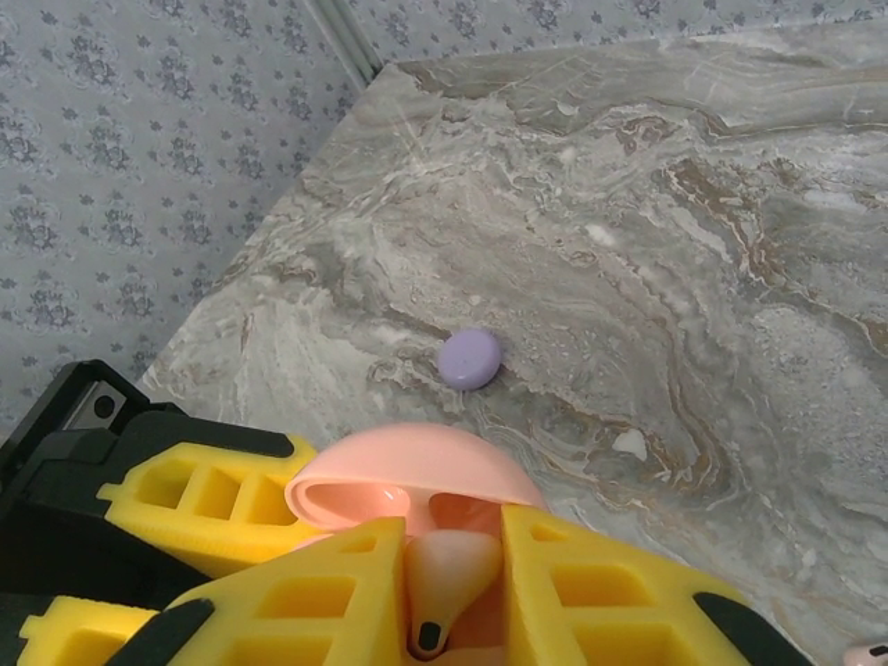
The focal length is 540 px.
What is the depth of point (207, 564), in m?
0.11
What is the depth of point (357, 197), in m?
0.62
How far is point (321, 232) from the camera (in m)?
0.61
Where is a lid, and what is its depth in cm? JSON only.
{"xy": [416, 465], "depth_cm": 9.3}
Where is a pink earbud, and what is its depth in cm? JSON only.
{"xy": [455, 576], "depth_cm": 8.2}
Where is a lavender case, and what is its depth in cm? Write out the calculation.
Pixel: (471, 360)
Endpoints: (437, 359), (502, 359)
Size in the image = 502 - 437 = 65 px
Actual size ≈ 5.1 cm
Distance from the camera = focal length · actual size / size in the image = 540 · 5.1 / 65 = 42.4 cm
